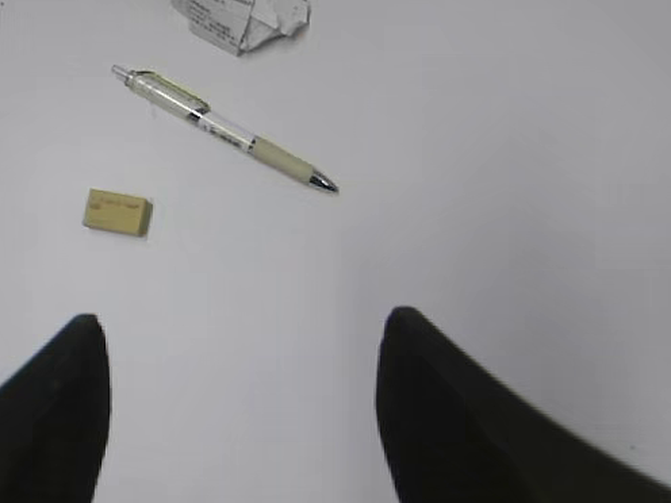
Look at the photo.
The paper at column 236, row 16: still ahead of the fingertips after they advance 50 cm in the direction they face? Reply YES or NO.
NO.
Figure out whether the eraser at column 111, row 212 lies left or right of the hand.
Left.
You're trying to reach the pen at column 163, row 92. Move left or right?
Left.
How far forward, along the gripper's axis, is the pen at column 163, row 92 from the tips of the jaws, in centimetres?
27.7 cm.
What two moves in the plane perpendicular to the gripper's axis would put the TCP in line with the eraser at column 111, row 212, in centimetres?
Left: 7.0 cm; down: 7.4 cm.
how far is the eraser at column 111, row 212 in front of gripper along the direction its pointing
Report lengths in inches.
9.4 in.
